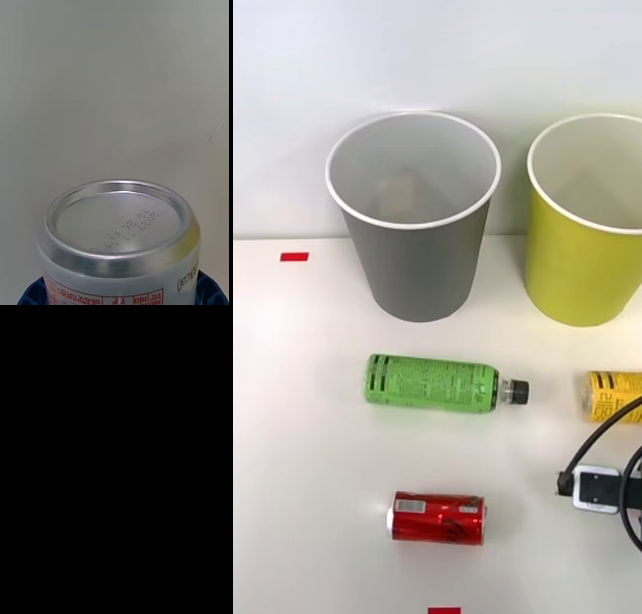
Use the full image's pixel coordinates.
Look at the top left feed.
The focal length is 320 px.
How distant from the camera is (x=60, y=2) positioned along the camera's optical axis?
4.52 inches

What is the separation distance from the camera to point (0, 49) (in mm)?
114

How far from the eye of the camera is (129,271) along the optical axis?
8.6 centimetres

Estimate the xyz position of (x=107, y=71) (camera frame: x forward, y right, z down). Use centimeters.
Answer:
(12.6, -0.3, -3.1)

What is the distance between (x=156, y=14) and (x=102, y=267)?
3.70 inches

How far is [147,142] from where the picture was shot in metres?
0.139

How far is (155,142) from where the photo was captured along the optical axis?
140mm

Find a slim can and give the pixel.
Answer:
(119, 236)

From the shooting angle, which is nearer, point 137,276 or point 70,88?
point 137,276

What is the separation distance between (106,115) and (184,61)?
39 mm

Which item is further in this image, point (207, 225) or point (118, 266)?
point (207, 225)

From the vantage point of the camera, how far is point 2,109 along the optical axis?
0.119 meters

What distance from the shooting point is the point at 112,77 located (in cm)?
12.7

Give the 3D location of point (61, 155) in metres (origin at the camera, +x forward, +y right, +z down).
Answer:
(0.130, -0.021, 0.001)

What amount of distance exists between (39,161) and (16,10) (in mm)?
54

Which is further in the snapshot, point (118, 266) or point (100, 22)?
point (100, 22)

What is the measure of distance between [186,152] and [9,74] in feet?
0.263

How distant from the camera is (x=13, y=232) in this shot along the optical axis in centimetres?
13.4
